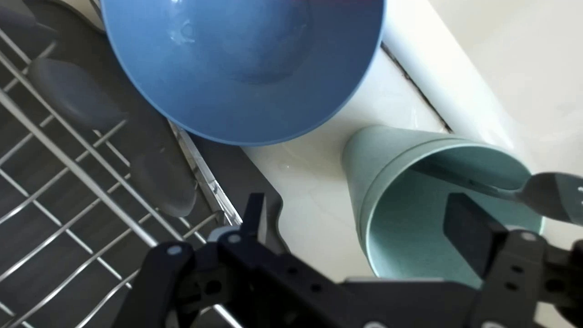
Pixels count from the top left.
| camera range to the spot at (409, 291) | 3.6 in. |
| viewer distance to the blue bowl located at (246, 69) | 10.6 in. |
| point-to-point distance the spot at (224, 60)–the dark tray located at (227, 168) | 3.4 in. |
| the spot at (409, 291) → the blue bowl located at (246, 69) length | 8.7 in. |
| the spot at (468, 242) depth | 5.5 in. |
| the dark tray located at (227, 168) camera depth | 10.8 in. |
